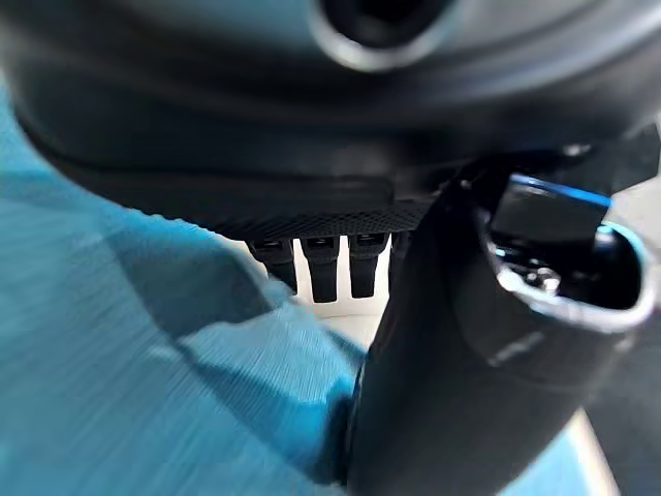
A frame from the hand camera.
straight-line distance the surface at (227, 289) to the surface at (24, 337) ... 4.6 cm.
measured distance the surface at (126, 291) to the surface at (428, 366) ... 8.3 cm.
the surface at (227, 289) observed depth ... 9.9 cm.
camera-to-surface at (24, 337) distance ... 6.9 cm.
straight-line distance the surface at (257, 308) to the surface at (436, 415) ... 6.2 cm.
